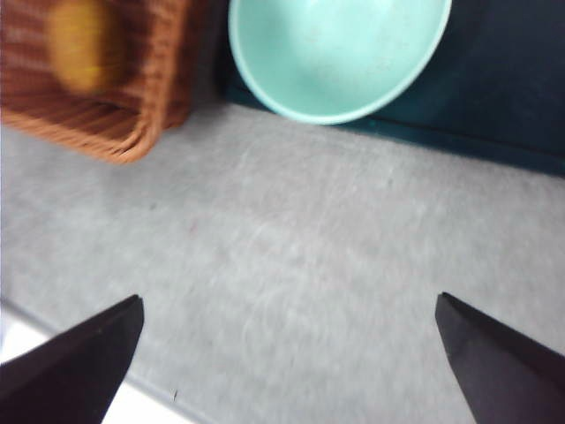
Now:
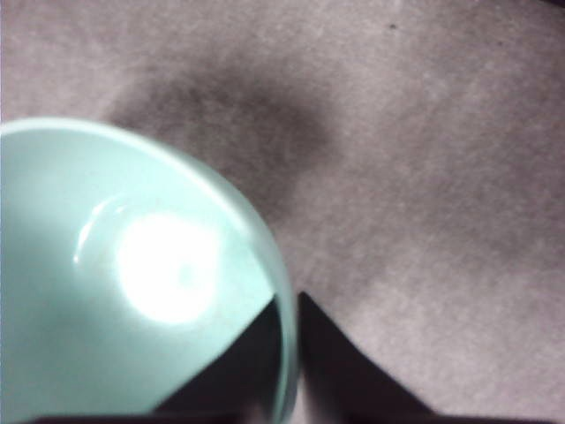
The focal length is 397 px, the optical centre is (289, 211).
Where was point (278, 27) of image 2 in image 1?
[335, 189]
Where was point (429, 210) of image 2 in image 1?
[432, 273]
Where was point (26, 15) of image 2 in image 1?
[215, 198]
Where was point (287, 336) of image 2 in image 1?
moved
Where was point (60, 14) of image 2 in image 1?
[231, 196]
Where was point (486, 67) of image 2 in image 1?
[445, 194]
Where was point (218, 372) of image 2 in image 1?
on the gripper
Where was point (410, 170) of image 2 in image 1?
[416, 251]
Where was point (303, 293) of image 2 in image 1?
on the gripper
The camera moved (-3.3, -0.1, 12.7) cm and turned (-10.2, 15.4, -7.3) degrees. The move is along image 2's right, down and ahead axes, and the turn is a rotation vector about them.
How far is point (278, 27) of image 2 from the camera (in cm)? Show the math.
Match in image 1: (335, 189)
Lens distortion: small
Corrected for the turn = (335, 189) rotated by (10.2, -15.4, 7.3) degrees = (235, 115)
Disparity in y = 115 − 27 = 88 px
Pixels from centre = 115 − 211 = -96 px
Depth = (focal length × move down − pixels from centre × move ahead) / disparity = (397 × (-0.1) − (-96) × 12.7) / 88 = (-39.7 − (-1219.2)) / 88 = 1179.5 / 88 = 13.4 cm
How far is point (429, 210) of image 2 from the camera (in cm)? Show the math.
Match in image 1: (432, 273)
Lens distortion: small
Corrected for the turn = (432, 273) rotated by (10.2, -15.4, 7.3) degrees = (315, 210)
Disparity in x = 315 − 429 = -114 px
Pixels from centre = 315 − 289 = 26 px
Depth = (focal length × move right − pixels from centre × move ahead) / disparity = (397 × (-3.3) − 26 × 12.7) / (-114) = (-1310.1 − 330.2) / (-114) = -1640.3 / (-114) = 14.4 cm
